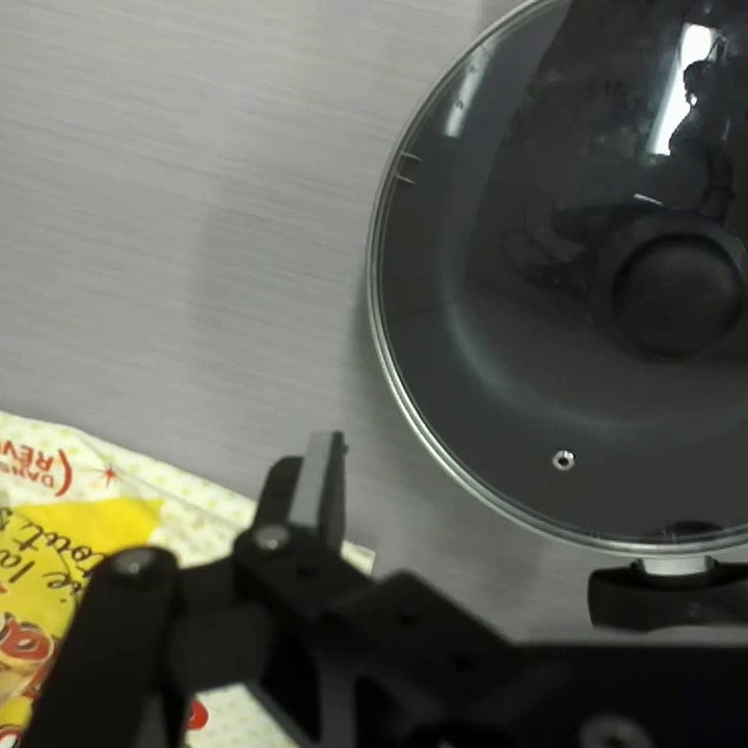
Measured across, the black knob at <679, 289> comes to 45 mm.
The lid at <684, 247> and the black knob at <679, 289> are 15 mm apart.
